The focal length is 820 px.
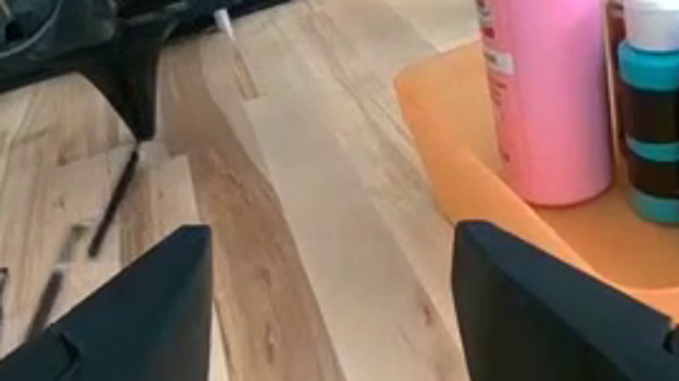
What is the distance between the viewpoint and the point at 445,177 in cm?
35.8

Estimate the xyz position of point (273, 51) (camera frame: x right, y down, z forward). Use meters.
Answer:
(-0.051, -0.106, 0.611)

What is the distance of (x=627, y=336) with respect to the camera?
0.07 metres

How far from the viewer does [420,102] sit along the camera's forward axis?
1.225 feet

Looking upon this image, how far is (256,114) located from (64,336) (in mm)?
463

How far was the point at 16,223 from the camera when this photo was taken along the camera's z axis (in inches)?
18.77

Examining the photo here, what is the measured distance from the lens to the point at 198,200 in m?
0.45

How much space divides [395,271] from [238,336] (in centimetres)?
7.4

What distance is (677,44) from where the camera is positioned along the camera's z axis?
308mm

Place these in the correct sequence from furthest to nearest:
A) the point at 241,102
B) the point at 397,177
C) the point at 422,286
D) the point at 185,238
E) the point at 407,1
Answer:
the point at 407,1 > the point at 241,102 > the point at 397,177 > the point at 422,286 > the point at 185,238

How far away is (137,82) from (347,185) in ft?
0.56

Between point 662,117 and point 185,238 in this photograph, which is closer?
point 185,238

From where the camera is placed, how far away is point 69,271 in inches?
16.63

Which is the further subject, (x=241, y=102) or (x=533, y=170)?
(x=241, y=102)

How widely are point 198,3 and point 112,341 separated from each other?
44.2cm

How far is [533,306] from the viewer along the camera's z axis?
83 mm

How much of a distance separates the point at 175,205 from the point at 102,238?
0.04 meters

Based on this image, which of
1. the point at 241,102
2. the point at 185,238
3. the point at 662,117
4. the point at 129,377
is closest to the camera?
the point at 129,377

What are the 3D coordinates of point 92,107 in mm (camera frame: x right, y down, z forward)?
(-188, -63, 602)

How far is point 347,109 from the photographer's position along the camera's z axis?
50.3 cm

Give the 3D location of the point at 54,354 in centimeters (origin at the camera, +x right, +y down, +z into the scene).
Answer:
(-2.4, 1.4, 6.8)

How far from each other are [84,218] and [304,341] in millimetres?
188

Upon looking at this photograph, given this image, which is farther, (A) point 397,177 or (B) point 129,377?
(A) point 397,177
